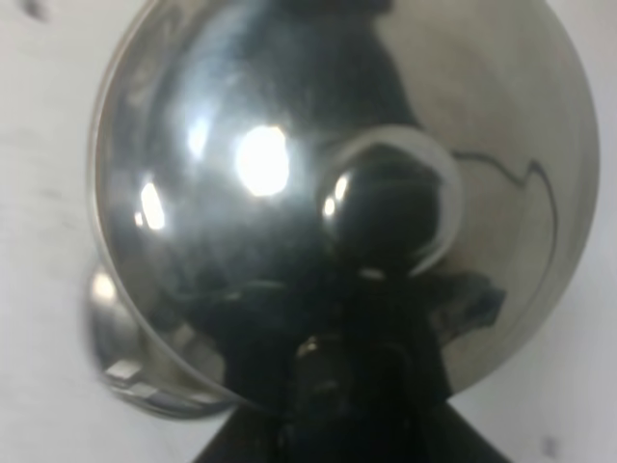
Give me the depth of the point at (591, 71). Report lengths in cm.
I'd estimate 34.6 centimeters.
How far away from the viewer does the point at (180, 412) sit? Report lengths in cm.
About 27.6 centimeters from the camera.
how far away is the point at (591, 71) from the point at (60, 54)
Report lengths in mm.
Around 290 millimeters, point to point.
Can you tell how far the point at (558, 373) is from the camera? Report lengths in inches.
13.5 inches.
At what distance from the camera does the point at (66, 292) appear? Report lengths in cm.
I'd estimate 25.9 centimeters.
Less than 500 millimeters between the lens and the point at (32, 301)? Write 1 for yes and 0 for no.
1
